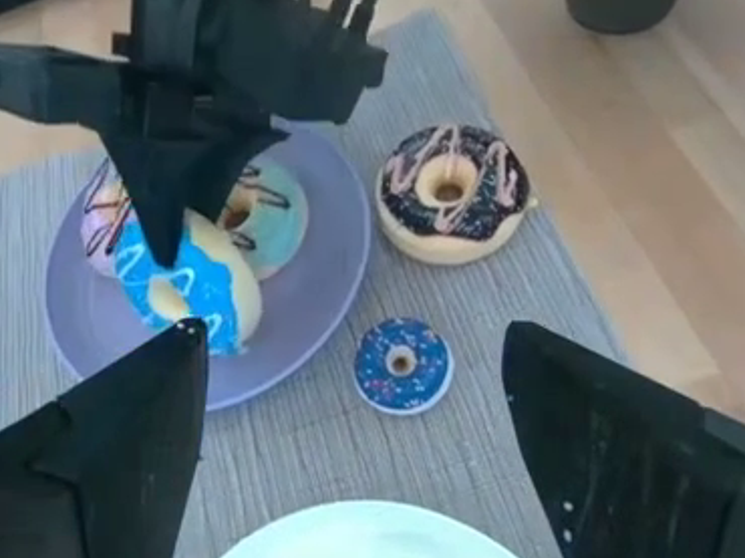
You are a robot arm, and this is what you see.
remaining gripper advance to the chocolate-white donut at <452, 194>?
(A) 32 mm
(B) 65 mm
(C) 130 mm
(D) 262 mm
D
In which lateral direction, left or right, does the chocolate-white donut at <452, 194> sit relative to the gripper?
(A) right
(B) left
A
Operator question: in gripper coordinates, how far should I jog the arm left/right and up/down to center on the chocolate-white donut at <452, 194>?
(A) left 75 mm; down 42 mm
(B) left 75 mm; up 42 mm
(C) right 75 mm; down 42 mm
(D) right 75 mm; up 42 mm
C
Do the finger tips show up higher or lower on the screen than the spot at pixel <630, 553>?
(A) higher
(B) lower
A
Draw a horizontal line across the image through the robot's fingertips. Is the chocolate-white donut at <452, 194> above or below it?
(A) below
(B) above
B
